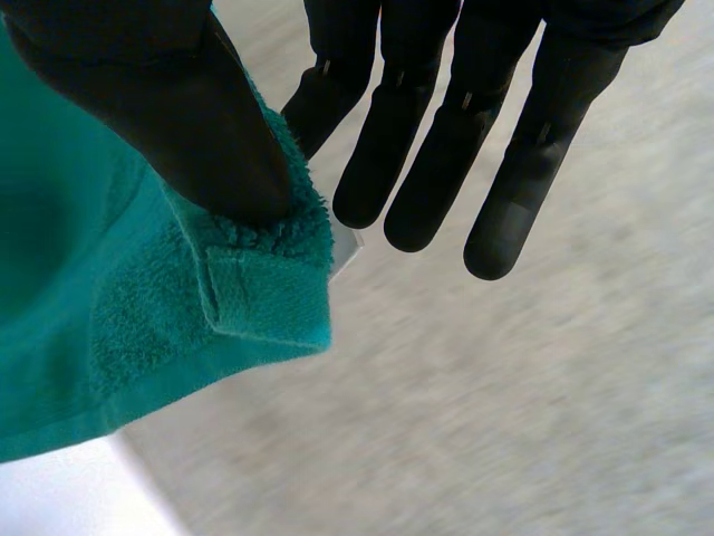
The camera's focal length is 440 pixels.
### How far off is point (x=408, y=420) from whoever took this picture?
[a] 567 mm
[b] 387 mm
[a]

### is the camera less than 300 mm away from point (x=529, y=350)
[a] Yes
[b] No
[b]

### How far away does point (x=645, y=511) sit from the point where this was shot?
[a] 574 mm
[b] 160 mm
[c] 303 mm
[a]

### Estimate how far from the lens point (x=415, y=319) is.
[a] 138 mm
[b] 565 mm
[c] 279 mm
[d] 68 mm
[b]

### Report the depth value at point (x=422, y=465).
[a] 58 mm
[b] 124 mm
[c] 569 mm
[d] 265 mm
[c]

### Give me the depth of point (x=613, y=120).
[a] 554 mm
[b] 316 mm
[a]

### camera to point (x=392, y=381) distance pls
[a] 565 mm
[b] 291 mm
[a]

